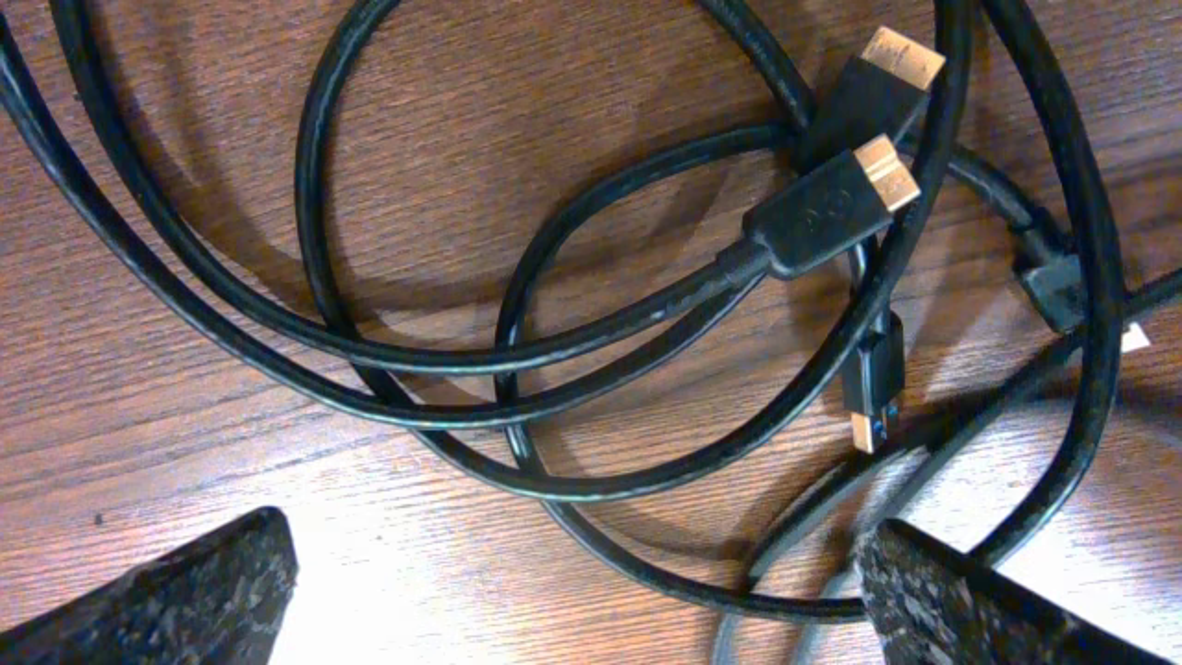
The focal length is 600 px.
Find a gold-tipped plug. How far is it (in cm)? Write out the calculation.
Location: (896, 54)
Edges: (871, 40), (936, 75)
Apparent size = sqrt((936 - 871)^2 + (75 - 40)^2) = 74 px
Physical size ≈ 1.2 cm
Distance = focal length * physical size / apparent size = 600 * 1.2 / 74 = 9.7 cm
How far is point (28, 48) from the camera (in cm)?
12.6
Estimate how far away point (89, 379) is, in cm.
14.9
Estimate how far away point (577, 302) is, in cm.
13.9
